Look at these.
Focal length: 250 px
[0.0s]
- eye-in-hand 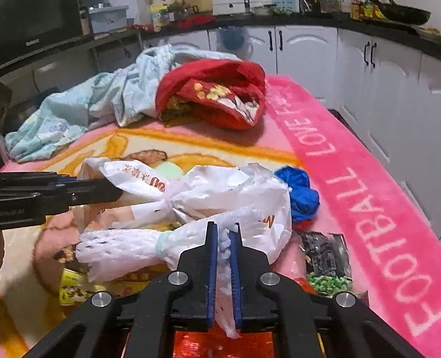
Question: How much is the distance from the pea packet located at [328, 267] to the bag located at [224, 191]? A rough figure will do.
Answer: 116 millimetres

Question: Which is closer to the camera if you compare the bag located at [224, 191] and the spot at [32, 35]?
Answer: the bag located at [224, 191]

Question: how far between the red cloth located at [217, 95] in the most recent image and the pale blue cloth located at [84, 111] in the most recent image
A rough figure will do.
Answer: 334 millimetres

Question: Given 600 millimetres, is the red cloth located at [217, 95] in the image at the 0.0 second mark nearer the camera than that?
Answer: yes

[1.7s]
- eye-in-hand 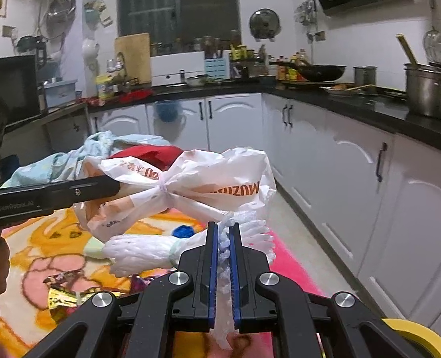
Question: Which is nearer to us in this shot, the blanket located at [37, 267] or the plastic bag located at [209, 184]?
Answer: the plastic bag

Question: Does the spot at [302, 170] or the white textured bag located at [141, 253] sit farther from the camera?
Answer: the spot at [302, 170]

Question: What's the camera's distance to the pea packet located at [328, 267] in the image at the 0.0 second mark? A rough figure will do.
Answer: 186 millimetres

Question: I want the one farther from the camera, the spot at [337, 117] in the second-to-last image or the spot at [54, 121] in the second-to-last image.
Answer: the spot at [337, 117] in the second-to-last image

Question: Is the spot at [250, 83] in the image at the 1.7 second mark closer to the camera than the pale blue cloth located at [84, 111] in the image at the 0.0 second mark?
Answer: no

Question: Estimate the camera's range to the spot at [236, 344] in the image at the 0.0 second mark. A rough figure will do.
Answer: 130 millimetres

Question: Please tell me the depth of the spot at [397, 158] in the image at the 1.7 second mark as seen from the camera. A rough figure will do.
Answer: 578 millimetres

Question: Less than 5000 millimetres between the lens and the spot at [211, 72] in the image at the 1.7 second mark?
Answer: yes

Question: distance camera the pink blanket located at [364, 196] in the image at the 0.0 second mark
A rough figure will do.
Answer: 271 millimetres

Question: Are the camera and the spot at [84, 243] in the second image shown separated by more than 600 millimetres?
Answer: no

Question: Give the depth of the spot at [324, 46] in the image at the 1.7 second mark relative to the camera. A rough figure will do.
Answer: 1627 millimetres

